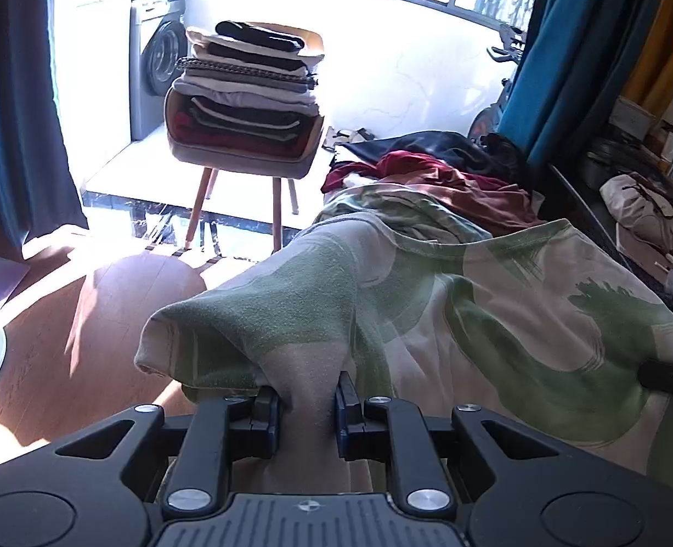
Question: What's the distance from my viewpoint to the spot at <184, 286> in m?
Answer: Approximately 1.35 m

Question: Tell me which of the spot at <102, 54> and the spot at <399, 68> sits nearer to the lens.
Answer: The spot at <102, 54>

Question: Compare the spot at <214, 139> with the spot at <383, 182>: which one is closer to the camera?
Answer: The spot at <383, 182>

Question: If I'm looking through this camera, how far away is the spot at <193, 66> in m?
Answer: Approximately 1.19 m

